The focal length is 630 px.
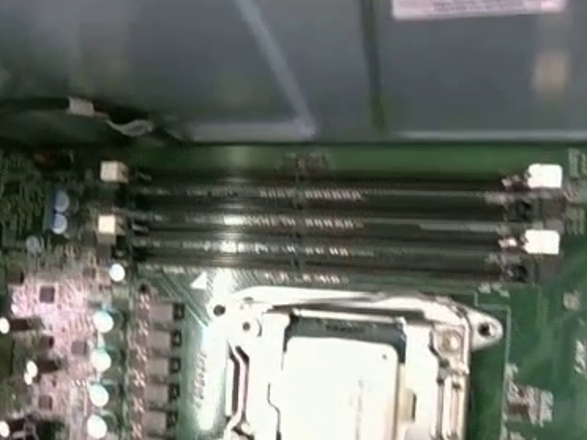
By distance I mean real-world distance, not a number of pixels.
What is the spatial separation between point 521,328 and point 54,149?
18.9 centimetres

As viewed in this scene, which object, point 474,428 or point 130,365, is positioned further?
point 130,365

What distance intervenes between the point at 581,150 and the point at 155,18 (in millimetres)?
151

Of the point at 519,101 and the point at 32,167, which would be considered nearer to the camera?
the point at 519,101

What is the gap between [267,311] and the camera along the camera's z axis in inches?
8.89

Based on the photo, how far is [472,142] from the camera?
22.3 cm

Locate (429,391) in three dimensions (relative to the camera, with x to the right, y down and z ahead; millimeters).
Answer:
(45, 58, 213)

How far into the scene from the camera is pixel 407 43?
0.145m

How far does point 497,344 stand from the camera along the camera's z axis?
0.218 m

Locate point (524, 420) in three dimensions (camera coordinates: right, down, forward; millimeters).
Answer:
(77, 67, 214)

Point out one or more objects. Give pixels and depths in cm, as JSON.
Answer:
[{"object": "cpu", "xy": [343, 391], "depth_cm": 21.6}]

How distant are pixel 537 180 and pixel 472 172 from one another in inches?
0.92

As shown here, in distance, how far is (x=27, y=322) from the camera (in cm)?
24.6

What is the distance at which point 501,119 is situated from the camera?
202mm

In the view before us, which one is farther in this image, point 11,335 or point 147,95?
point 11,335

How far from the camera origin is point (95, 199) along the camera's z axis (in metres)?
0.248

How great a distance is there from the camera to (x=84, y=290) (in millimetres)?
244

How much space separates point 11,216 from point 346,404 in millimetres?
157
